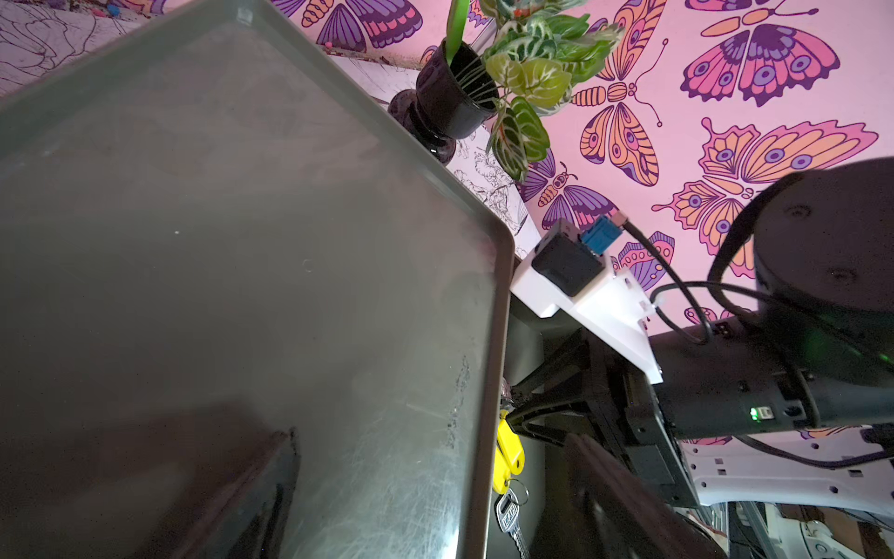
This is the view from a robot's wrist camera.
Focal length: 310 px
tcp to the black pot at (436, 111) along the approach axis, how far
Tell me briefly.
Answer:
The black pot: 33.5 centimeters.
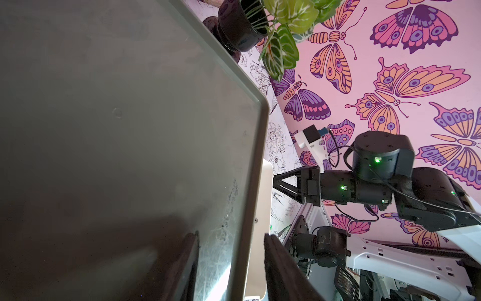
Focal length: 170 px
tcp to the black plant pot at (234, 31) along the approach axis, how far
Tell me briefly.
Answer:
The black plant pot: 30.0 centimeters.
